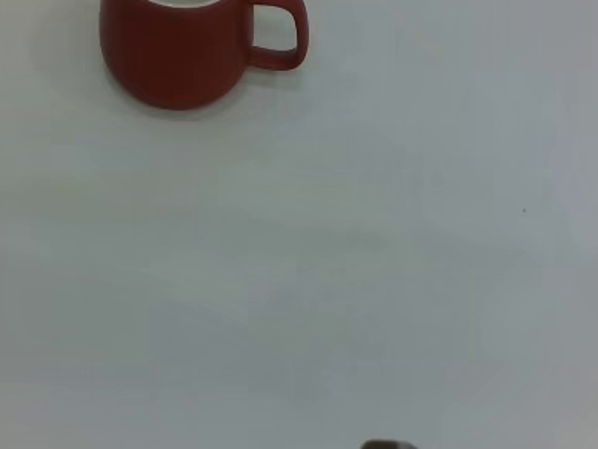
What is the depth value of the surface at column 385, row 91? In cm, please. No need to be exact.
~60 centimeters
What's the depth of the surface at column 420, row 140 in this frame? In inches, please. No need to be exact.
~23 inches
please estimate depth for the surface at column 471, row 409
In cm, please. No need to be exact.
~50 centimeters
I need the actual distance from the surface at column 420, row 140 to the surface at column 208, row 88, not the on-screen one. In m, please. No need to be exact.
~0.13 meters
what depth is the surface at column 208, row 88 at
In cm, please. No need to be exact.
~56 centimeters
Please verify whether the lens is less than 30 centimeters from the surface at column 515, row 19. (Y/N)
N
